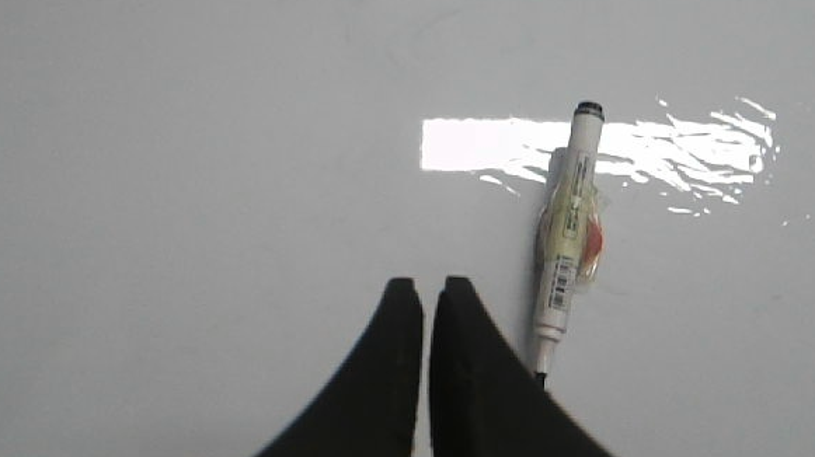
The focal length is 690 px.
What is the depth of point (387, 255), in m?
0.330
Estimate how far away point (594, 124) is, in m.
0.346
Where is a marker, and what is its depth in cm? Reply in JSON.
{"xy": [563, 236], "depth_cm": 31.5}
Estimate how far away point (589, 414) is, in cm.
30.8
